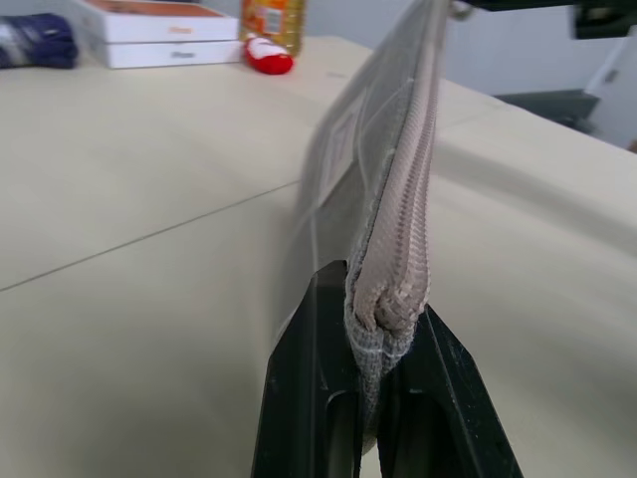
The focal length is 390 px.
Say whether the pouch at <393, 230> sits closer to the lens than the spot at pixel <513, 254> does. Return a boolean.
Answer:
True
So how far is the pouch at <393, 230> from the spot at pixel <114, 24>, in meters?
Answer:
0.517 meters
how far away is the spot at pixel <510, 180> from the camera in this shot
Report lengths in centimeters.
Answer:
41.0 centimeters
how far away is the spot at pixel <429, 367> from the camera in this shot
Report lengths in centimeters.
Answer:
6.0 centimeters
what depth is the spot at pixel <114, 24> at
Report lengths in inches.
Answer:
17.6 inches
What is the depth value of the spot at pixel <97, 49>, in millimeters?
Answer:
471 millimeters
